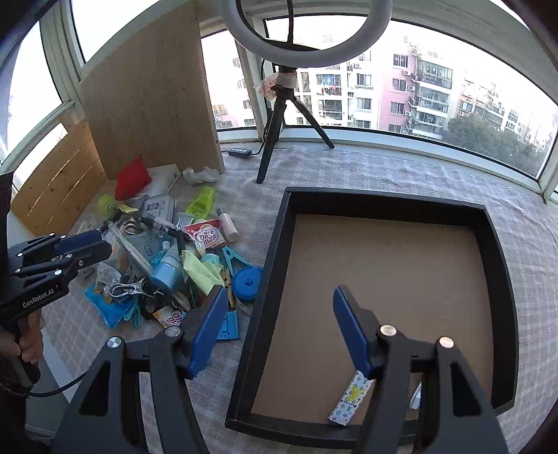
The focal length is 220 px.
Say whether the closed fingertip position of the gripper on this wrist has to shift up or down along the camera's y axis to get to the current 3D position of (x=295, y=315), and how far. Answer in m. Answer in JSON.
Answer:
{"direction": "down", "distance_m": 0.063}

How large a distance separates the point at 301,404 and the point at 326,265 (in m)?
0.18

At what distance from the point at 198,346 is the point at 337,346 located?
7.61 inches

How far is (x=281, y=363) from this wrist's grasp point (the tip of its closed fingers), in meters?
0.14

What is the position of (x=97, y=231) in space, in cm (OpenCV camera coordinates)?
(-19.7, -0.1, 17.1)

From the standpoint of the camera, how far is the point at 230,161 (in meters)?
0.48

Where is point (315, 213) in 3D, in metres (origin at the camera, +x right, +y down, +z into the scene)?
(0.056, -0.030, 0.336)

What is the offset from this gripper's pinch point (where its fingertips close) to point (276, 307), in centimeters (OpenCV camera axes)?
(-0.4, 5.3, 11.9)

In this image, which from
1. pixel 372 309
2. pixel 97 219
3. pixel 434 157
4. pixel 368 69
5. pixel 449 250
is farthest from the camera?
pixel 97 219

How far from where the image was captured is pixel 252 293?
262mm

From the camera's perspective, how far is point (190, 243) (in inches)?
11.93

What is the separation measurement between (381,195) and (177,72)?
44.6 cm

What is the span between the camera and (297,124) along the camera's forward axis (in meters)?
0.49

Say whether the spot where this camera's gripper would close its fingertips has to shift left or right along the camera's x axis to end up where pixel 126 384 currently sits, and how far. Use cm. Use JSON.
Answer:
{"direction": "left", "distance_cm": 5.5}

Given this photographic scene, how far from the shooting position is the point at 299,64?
0.804 ft

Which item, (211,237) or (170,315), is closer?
(170,315)

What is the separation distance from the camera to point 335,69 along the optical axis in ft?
1.14

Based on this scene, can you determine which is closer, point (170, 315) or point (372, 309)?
point (372, 309)

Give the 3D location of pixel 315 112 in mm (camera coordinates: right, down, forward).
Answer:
(85, -283, 448)

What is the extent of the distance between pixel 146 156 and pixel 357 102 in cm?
55.0

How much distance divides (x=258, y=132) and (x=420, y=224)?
0.41 meters

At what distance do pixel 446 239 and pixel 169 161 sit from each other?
1.980ft

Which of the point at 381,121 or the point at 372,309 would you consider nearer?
the point at 372,309

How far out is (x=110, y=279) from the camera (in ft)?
0.88

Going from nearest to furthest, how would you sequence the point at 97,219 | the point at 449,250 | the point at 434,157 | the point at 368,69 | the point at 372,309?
the point at 372,309
the point at 449,250
the point at 368,69
the point at 434,157
the point at 97,219

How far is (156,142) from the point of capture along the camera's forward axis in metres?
0.44

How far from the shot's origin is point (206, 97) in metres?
0.34
